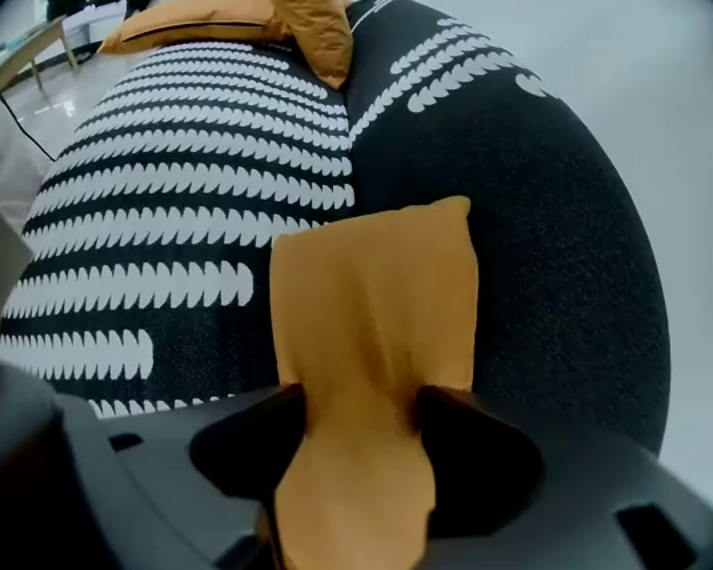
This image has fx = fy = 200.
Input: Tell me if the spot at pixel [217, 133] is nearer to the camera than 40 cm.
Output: Yes
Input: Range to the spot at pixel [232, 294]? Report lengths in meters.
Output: Around 0.195 m
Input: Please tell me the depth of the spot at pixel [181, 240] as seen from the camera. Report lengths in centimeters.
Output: Around 18.2 cm
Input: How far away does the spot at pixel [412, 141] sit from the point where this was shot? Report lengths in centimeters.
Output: Around 21.3 cm
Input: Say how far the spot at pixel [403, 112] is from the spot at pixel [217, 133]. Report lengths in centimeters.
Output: Around 26.9 cm
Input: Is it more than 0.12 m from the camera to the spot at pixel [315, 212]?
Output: Yes
